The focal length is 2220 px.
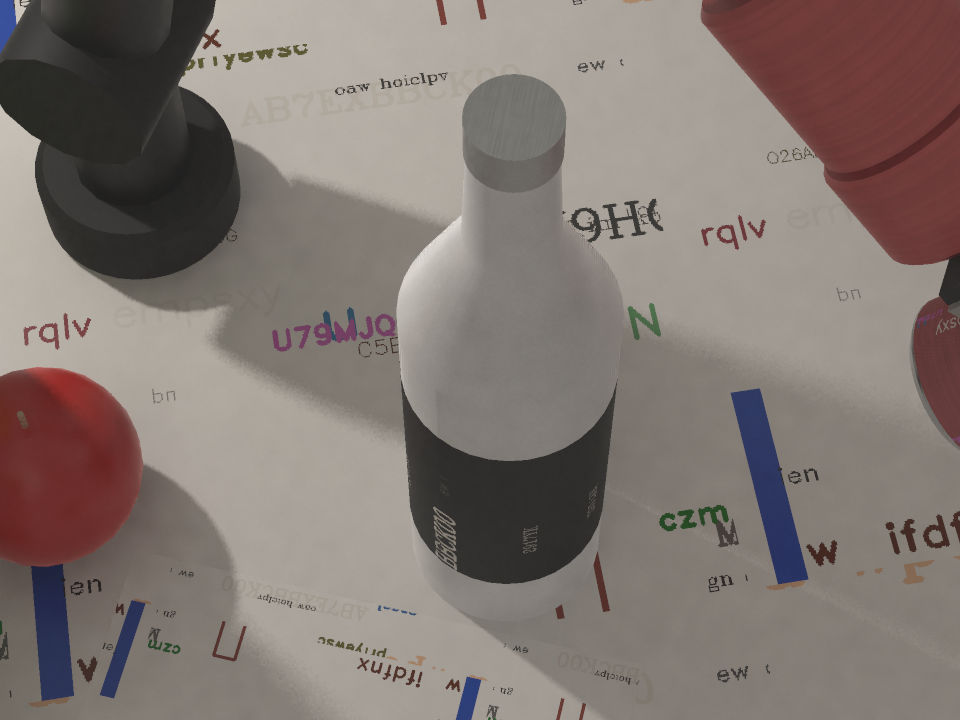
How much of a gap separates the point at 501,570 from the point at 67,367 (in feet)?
0.730

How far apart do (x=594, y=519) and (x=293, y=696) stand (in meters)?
0.139

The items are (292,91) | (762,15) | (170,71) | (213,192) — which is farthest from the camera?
(292,91)

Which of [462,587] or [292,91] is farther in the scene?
[292,91]

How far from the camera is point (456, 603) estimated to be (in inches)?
34.78

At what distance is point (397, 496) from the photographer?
35.89 inches

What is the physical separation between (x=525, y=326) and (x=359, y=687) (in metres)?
0.231

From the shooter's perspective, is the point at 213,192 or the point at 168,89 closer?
the point at 168,89

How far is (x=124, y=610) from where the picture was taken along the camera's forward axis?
0.888 m

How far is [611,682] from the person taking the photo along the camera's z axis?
874 mm

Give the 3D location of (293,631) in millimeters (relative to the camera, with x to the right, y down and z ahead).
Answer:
(-74, 108, 884)

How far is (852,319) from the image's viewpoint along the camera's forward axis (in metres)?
0.950

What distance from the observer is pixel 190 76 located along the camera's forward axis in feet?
3.314

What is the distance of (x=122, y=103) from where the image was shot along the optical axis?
0.841 m

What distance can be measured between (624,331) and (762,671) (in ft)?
0.528

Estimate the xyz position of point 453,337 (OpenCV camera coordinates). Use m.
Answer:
(-0.008, -0.007, 0.710)

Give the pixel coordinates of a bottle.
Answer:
(509, 371)

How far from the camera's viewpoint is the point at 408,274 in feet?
2.430
